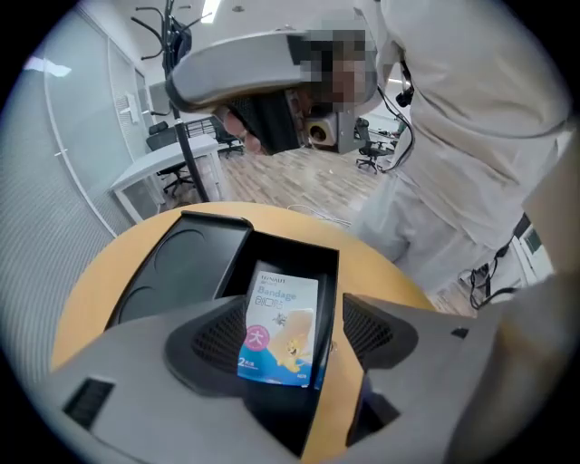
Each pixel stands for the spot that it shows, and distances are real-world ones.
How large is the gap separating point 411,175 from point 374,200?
0.099 metres

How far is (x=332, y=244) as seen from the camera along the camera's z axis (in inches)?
10.32

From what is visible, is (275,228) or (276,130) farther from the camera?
(275,228)

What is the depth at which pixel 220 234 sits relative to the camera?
16.7 cm

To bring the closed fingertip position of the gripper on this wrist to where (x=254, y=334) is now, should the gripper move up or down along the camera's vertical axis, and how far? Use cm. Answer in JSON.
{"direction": "down", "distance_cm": 6.4}

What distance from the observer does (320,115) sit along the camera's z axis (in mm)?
97

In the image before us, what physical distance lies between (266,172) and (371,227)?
2.168 m

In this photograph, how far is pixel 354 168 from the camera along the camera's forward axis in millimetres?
2300

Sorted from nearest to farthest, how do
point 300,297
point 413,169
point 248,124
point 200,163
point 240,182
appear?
point 248,124, point 300,297, point 413,169, point 240,182, point 200,163

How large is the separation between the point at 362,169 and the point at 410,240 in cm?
260.5

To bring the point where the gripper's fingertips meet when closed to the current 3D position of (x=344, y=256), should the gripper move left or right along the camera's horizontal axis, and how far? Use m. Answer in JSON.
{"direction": "right", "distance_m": 0.089}

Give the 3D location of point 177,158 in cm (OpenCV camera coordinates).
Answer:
(-91.0, -57.5, 80.8)

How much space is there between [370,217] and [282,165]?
7.807ft

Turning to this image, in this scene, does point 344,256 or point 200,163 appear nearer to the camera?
point 344,256

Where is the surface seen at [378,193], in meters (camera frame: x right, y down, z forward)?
(0.197, -0.087, 0.280)

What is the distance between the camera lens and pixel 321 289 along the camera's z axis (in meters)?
0.192

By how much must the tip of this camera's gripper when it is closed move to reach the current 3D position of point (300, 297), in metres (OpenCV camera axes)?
(0.001, 0.030, 0.050)

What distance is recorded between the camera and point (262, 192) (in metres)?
1.729

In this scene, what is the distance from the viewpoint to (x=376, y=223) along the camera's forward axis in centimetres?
28.2

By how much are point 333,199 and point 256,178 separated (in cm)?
122.2

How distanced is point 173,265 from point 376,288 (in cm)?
29.5

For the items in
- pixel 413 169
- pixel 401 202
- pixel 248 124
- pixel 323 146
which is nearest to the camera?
pixel 248 124

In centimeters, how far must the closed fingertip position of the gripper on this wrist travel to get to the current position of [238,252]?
8.8

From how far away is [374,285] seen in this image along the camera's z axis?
20.3 cm

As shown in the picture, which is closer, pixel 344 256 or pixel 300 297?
pixel 300 297

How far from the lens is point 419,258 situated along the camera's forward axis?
0.229 meters

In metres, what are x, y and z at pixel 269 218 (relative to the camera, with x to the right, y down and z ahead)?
(-0.054, -0.028, 0.311)
